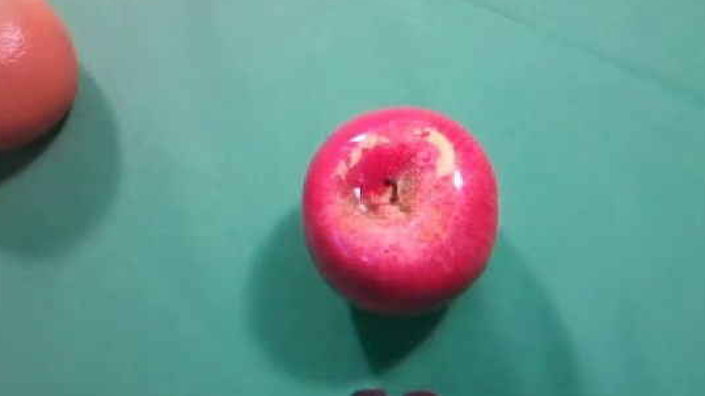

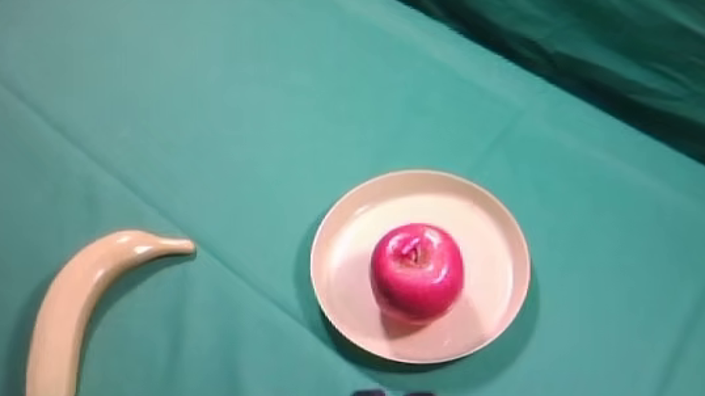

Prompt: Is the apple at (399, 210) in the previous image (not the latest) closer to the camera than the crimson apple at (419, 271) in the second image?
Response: yes

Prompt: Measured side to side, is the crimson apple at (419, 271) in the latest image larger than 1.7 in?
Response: yes

